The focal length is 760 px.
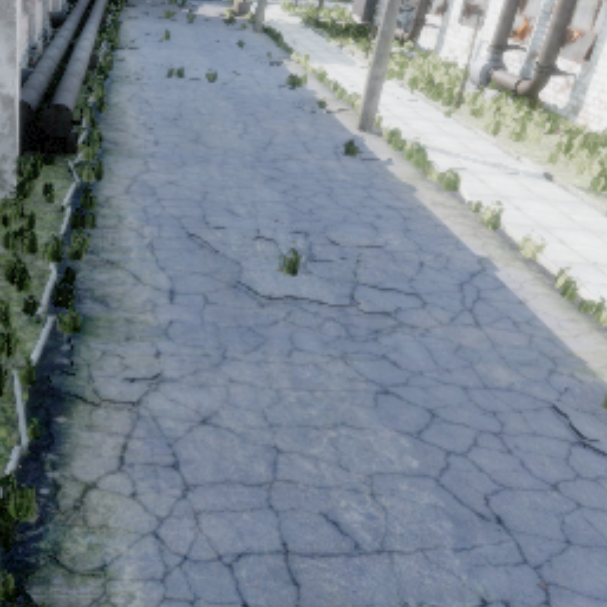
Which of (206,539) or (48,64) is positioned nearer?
(206,539)

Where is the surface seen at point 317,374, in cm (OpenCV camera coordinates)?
(10, 95, 1025)

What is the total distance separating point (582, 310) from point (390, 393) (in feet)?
16.4

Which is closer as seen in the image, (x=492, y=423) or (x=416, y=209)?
(x=492, y=423)

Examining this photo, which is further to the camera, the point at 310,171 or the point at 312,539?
the point at 310,171

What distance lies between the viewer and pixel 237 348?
10455 mm

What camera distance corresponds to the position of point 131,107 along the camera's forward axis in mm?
22629

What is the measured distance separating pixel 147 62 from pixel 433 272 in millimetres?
20130

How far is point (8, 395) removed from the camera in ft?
27.3

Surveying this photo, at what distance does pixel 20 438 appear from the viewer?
750 cm

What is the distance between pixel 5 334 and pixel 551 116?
23905 millimetres

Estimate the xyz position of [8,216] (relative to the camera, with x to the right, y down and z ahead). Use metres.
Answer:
(-5.34, -1.59, 12.91)

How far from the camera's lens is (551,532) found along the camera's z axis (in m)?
8.32

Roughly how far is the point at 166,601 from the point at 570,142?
70.5 ft

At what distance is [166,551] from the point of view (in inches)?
266

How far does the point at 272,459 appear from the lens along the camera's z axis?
8.38 meters

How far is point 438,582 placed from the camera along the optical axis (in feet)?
23.9

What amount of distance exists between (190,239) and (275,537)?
24.8 ft

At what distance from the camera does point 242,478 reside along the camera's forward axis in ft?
26.1

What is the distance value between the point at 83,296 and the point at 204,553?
17.5ft

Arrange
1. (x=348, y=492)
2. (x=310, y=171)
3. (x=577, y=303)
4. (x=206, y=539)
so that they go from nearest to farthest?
(x=206, y=539) → (x=348, y=492) → (x=577, y=303) → (x=310, y=171)

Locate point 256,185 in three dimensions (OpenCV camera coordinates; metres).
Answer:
(-1.20, -2.64, 17.40)

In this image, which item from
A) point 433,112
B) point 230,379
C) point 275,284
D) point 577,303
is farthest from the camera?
point 433,112
